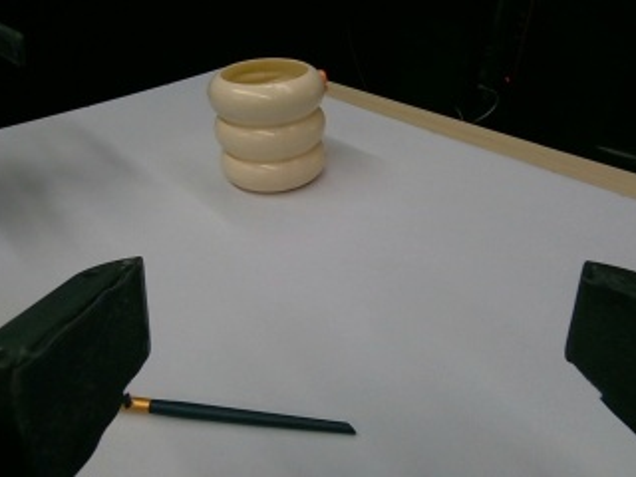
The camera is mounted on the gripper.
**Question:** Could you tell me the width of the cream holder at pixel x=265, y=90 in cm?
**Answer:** 9.7 cm

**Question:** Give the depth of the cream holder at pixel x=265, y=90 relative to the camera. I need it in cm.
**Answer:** 34.8 cm

